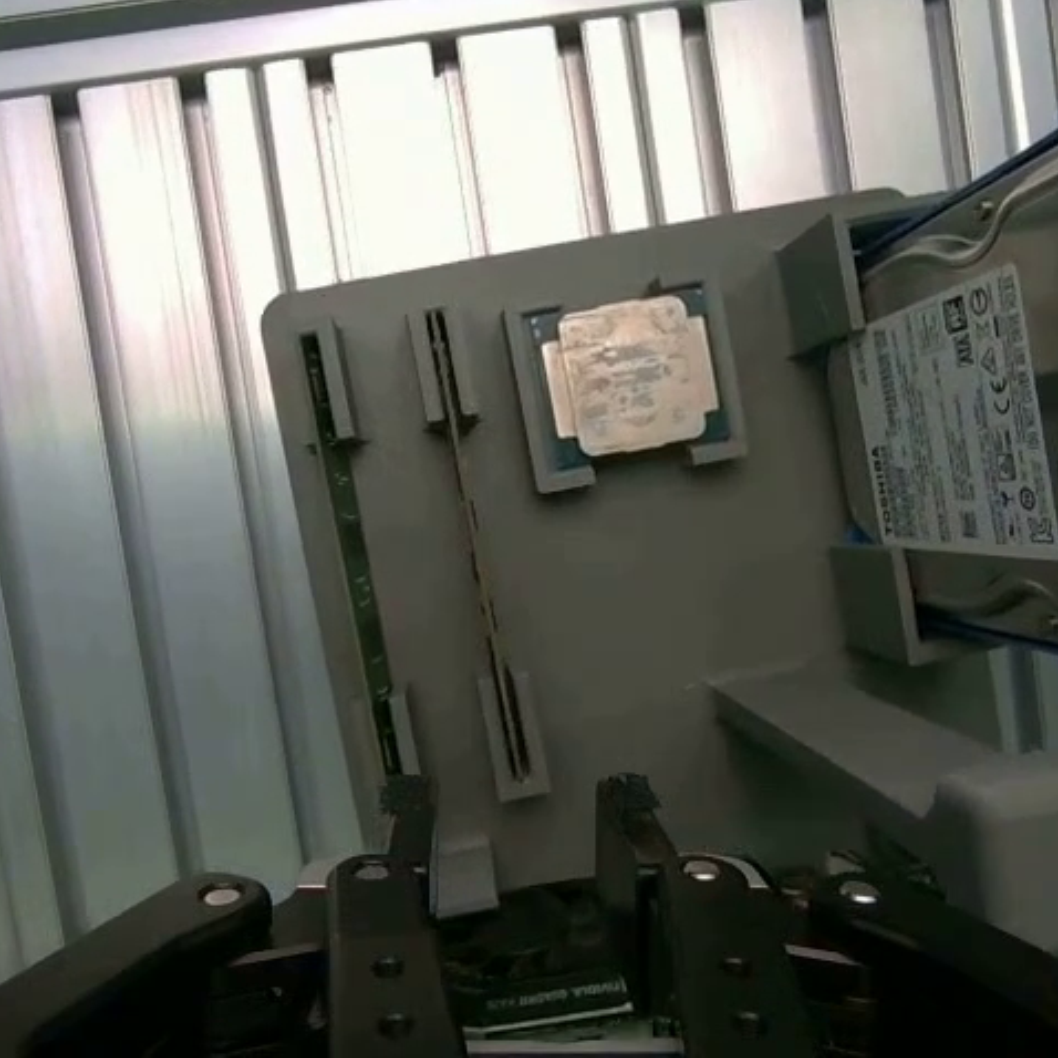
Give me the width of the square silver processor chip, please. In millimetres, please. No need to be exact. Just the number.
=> 48
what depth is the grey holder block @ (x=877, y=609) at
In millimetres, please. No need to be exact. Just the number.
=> 250
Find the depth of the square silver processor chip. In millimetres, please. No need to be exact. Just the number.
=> 256
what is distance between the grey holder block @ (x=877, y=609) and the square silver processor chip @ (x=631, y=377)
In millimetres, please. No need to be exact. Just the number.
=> 98
